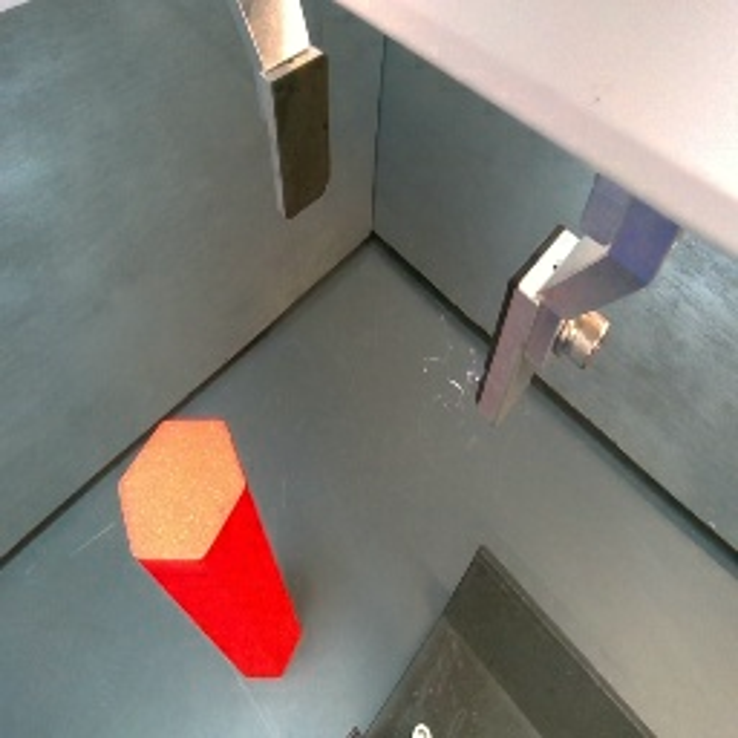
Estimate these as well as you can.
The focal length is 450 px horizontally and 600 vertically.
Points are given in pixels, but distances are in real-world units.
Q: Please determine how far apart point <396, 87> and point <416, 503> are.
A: Around 262 millimeters.
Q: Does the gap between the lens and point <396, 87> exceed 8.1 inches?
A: Yep.
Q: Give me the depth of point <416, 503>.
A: Around 301 millimeters.
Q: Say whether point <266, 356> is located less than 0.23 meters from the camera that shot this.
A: Nope.
